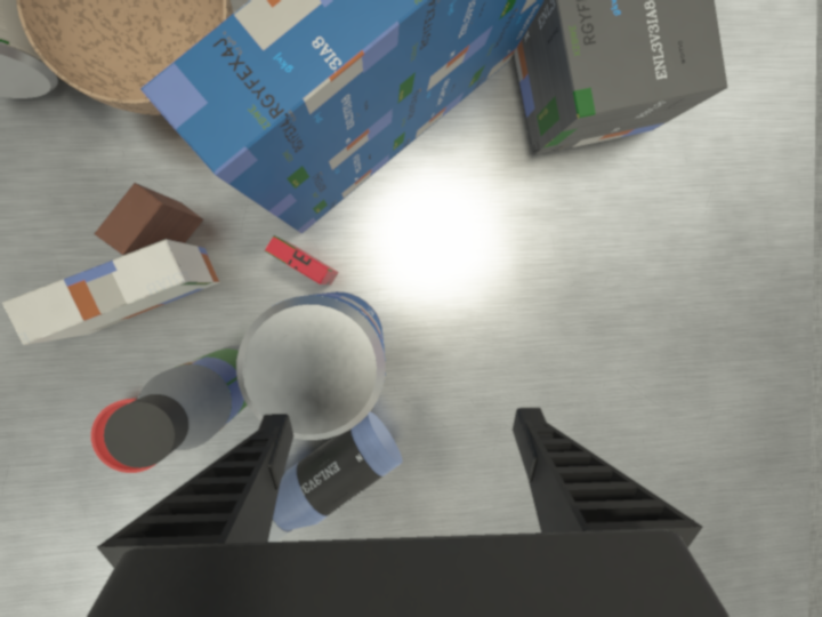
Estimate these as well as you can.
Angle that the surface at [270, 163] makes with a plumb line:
0 degrees
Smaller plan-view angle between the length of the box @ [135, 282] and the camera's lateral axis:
22 degrees
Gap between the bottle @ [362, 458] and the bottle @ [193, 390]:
54 millimeters
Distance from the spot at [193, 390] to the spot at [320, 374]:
76 millimeters
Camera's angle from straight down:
6 degrees
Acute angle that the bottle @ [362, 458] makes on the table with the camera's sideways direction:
35 degrees
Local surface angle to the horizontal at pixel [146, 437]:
0 degrees
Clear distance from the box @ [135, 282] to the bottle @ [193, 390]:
45 millimeters
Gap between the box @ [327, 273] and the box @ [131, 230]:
64 millimeters
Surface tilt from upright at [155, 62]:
90 degrees
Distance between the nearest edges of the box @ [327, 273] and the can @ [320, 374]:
5 millimeters
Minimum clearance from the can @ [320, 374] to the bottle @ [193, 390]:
26 millimeters
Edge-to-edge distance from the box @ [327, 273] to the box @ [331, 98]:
10 millimeters
